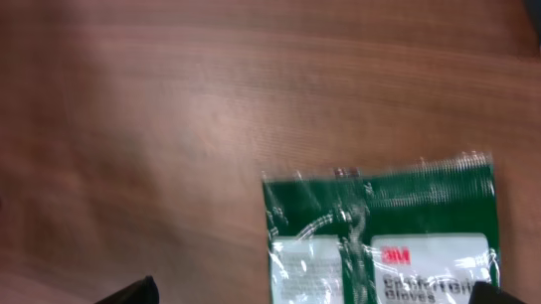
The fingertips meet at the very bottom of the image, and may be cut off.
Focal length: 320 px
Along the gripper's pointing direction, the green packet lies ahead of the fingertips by 8.2cm.
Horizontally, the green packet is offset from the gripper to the right.
